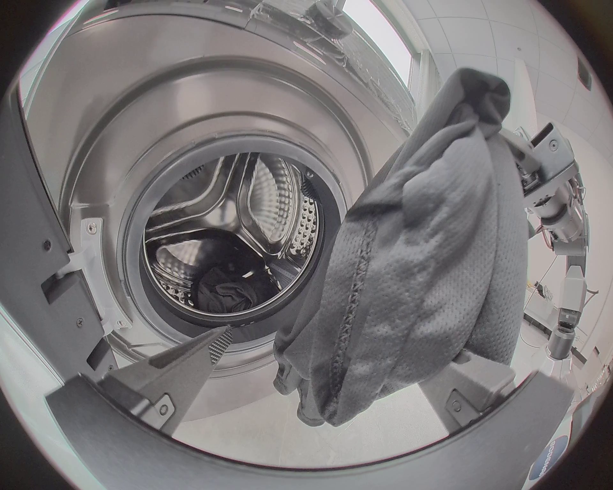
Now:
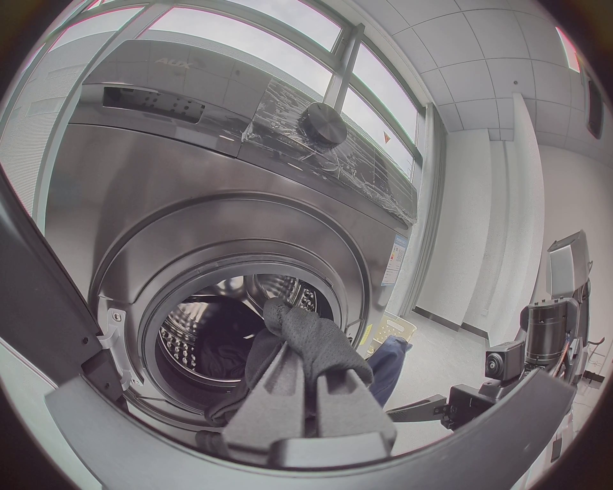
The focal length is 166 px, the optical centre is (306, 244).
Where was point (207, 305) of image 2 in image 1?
[200, 244]
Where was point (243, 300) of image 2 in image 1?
[238, 234]
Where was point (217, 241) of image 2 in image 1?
[217, 112]
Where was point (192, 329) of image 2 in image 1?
[187, 276]
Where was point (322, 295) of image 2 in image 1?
[330, 195]
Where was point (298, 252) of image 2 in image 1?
[306, 137]
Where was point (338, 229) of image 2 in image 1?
[346, 120]
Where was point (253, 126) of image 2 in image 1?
[262, 5]
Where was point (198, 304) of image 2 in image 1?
[191, 244]
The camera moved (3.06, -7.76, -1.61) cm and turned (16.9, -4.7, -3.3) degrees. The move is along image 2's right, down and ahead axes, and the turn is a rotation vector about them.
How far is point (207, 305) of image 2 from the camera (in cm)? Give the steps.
Same point in image 1: (200, 244)
Lens distortion: too large to triangulate
Depth by eye ~ 42.7 cm
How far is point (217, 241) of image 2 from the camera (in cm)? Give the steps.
Same point in image 1: (217, 112)
Lens distortion: too large to triangulate
Depth by eye ~ 16.0 cm
